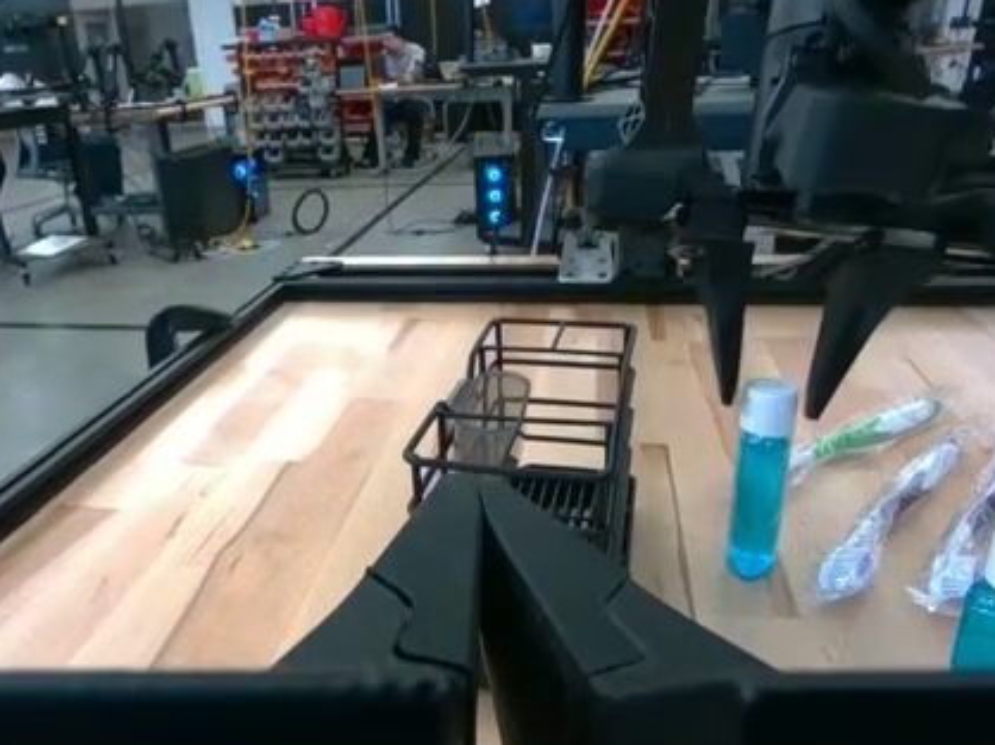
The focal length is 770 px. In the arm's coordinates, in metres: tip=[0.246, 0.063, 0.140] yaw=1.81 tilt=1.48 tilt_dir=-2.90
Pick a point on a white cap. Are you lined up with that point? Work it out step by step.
White cap: at (770, 408)
Going straight down, the gripper lands: below the picture
Gap right in the picture ≈ 0.154 m
Gap up in the picture ≈ 0.227 m
Picture right, in the arm's axes = (cos(yaw), sin(yaw)) = (cos(1.81), sin(1.81)) = (-0.237, 0.972)
Picture up, in the arm's axes = (-sin(yaw), cos(yaw)) = (-0.972, -0.237)
Move = gap right × picture right + gap up × picture up = 0.154 × (-0.237, 0.972) + 0.227 × (-0.972, -0.237) = (-0.257, 0.096) m
New position = tip + move = (0.246, 0.063) + (-0.257, 0.096) = (-0.011, 0.159) m
Length of the move = √((-0.257)² + 0.096²) = 0.274 m
Lined up (within 0.02 m)? 0.274 ≥ 0.02, so no
